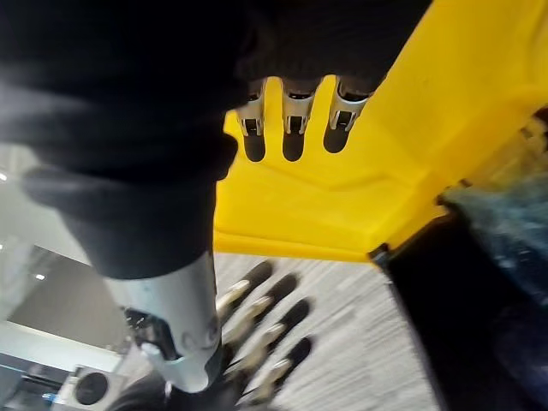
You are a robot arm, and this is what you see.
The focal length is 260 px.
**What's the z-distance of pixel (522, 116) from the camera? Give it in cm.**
22.0

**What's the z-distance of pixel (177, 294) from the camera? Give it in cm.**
6.9

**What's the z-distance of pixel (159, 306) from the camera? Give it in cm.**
6.8

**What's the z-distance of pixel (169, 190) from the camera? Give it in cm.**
5.1

